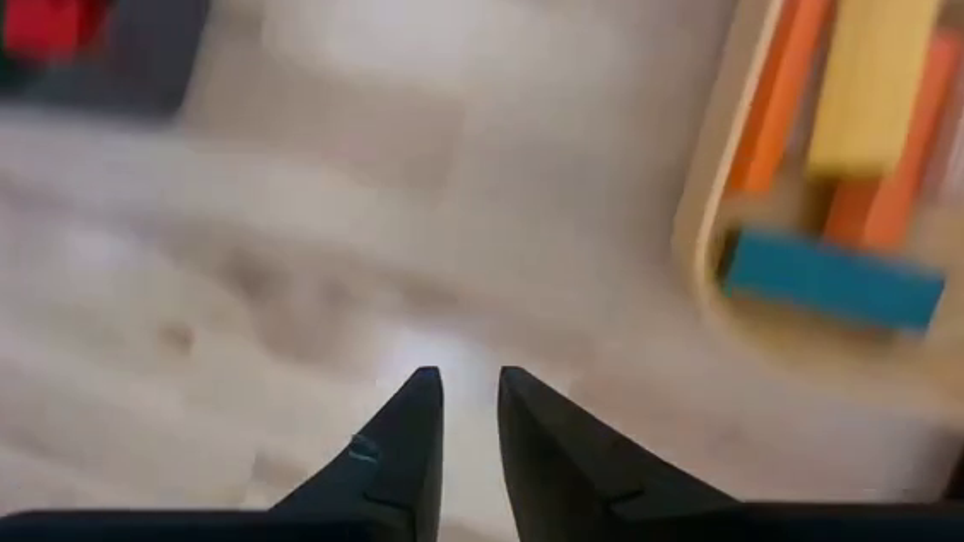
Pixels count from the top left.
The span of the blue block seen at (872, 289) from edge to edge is 2.5cm.
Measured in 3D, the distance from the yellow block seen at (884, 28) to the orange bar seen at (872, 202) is 5.8cm.
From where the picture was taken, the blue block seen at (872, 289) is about 20.5cm away.
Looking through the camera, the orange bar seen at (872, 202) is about 19.6cm away.
